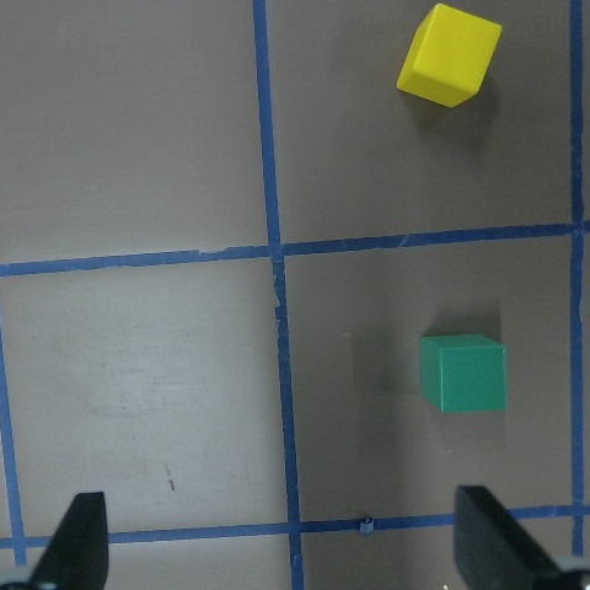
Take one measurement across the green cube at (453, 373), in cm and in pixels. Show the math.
Physical size ≈ 6.4 cm
Edges: (420, 373), (505, 373)
Size in the image = 505 - 420 = 85 px
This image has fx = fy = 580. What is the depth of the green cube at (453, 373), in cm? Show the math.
Distance from the camera = focal length * physical size / size in the image = 580 * 6.4 / 85 = 43.7 cm
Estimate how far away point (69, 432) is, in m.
0.498
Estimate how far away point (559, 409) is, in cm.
48.2
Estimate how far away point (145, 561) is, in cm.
51.8
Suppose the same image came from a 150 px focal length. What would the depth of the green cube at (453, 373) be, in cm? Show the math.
Distance from the camera = focal length * physical size / size in the image = 150 * 6.4 / 85 = 11.3 cm
